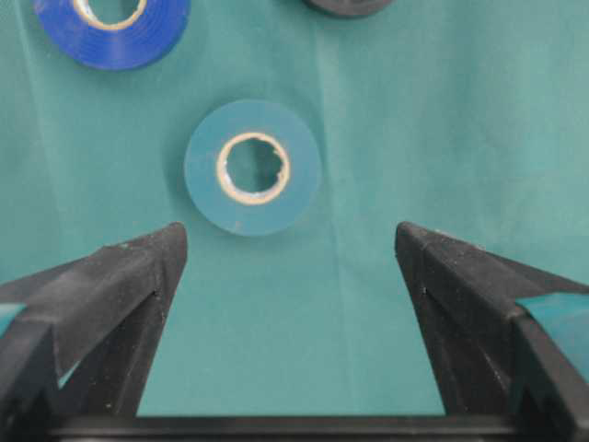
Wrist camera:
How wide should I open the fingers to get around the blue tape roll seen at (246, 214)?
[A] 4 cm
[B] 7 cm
[B]

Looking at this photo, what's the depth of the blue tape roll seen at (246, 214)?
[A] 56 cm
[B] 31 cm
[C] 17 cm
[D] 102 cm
[B]

